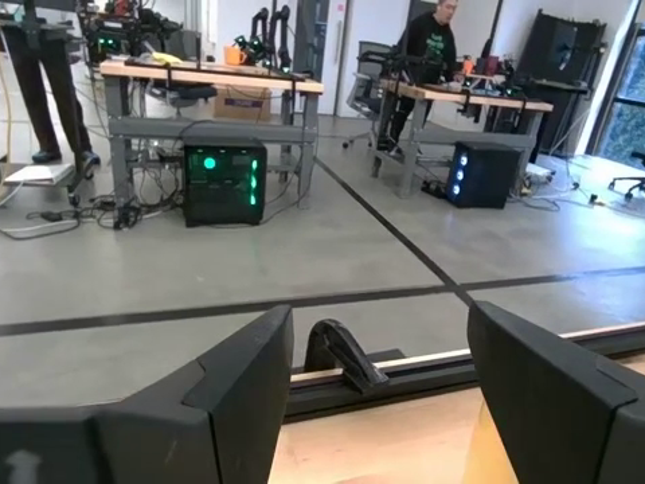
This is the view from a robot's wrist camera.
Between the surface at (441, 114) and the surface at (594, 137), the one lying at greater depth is the surface at (594, 137).
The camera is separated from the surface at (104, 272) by seven feet.
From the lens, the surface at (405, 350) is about five feet away.
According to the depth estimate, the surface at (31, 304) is six feet from the camera.
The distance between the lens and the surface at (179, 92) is nine feet.
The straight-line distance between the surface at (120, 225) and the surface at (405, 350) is six feet.
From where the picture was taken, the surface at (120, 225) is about eight feet away.
